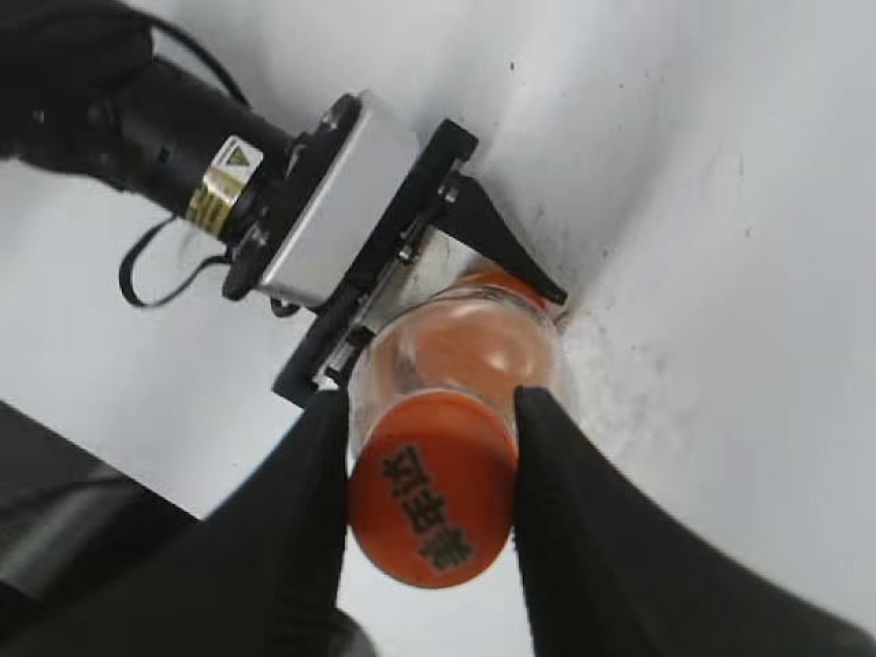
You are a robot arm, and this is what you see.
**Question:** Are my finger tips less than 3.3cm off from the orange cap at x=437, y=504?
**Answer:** yep

